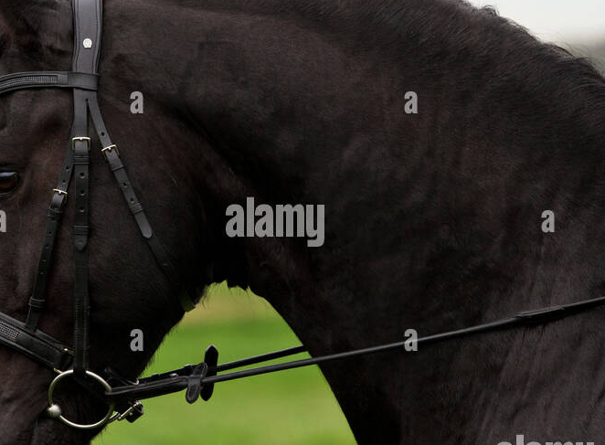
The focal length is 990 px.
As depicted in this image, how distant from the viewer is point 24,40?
3065 millimetres

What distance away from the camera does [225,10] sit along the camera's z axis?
309 cm

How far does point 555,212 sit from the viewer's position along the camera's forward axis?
2.96m

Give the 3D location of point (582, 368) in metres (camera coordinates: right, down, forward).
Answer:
(0.80, 0.42, 2.85)

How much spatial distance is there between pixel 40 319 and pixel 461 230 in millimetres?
1298

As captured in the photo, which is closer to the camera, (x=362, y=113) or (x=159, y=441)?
(x=362, y=113)

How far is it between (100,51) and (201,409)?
579 inches

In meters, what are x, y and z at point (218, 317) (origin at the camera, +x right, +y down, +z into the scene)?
(-1.89, 2.15, 22.37)

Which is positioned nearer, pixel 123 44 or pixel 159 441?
pixel 123 44

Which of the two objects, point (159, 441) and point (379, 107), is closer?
point (379, 107)

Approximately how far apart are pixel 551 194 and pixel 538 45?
1.57 ft

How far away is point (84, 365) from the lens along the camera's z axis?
2.99m

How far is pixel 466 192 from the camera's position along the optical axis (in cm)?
295

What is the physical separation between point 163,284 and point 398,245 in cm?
72

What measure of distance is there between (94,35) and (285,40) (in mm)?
577

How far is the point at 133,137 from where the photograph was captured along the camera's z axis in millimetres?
2995

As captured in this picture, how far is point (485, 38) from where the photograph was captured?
307 centimetres

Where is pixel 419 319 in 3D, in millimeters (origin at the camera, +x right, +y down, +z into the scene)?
(349, 291, 2983)

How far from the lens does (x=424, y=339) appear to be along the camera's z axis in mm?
2935

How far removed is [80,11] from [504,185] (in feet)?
4.52

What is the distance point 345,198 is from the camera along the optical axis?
298cm
